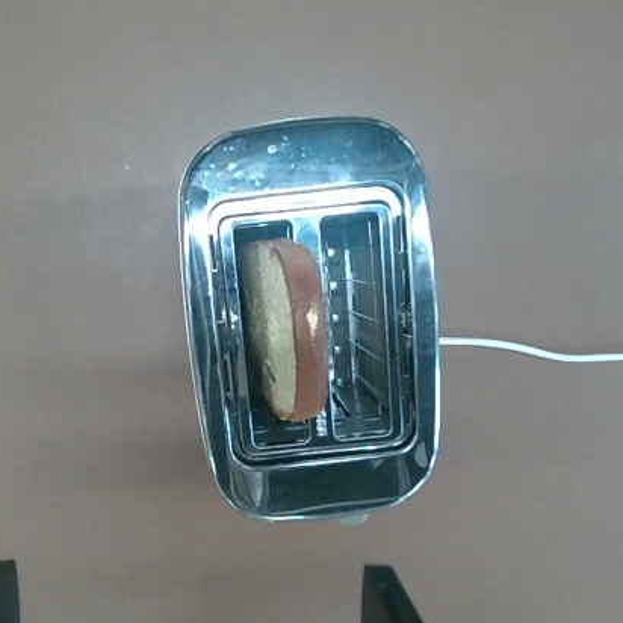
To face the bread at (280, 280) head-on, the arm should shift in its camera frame up.
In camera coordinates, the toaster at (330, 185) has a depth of 34.4 cm.
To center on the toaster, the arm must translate right.
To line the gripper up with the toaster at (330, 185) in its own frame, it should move 6.9 cm right and 14.4 cm up.
